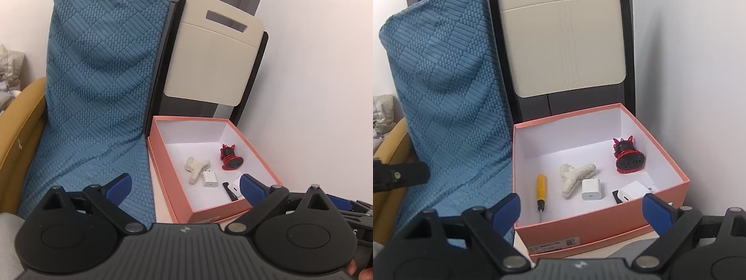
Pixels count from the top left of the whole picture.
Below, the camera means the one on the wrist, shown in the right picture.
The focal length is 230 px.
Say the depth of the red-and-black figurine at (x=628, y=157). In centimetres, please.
48.7 cm.
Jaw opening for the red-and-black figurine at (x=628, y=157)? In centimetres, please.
6.1 cm.
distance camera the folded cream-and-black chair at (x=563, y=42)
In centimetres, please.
47.5 cm.
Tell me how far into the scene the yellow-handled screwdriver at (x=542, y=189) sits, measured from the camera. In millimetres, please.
483 mm.
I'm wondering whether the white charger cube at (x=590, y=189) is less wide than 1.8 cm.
No.
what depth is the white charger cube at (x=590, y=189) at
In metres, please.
0.478 m.
